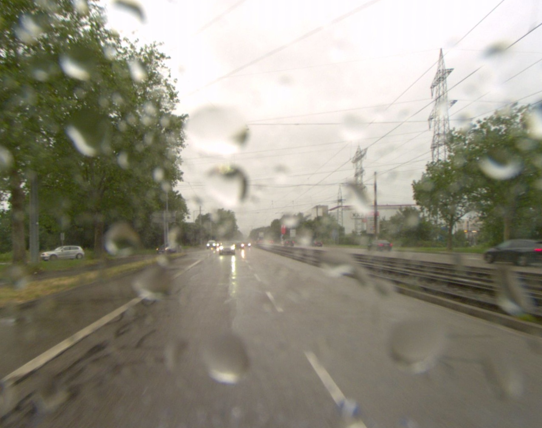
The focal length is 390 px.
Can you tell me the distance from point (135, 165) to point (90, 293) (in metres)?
18.8

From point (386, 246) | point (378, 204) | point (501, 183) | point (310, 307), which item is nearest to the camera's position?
point (310, 307)

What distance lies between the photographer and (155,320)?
7.73 m

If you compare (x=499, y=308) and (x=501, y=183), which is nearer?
(x=499, y=308)

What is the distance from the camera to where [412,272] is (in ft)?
61.9

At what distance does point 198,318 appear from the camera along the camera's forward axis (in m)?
8.00

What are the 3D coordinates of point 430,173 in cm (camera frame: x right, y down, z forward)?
(1840, -451, 4809)

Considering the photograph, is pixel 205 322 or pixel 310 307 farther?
pixel 310 307

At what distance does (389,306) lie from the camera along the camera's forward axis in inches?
364

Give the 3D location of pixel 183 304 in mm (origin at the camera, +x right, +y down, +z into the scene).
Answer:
(-2309, 2360, 9734)

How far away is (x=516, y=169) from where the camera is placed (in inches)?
1313

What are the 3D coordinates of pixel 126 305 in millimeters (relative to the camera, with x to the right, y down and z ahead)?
(-3793, 2383, 9573)

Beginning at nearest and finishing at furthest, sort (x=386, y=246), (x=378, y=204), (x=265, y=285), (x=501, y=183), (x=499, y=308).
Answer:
(x=499, y=308) → (x=265, y=285) → (x=501, y=183) → (x=386, y=246) → (x=378, y=204)

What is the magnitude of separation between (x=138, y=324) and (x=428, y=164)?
1843 inches

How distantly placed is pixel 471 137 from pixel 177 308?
130 ft

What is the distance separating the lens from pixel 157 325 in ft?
24.1

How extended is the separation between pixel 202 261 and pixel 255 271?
934 cm

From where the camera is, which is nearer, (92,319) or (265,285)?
(92,319)

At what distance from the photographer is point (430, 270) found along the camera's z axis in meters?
20.4

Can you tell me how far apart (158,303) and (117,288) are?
3.96m

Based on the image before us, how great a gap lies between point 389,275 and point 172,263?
15283 millimetres

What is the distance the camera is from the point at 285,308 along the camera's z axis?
30.2 feet

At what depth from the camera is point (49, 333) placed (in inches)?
261
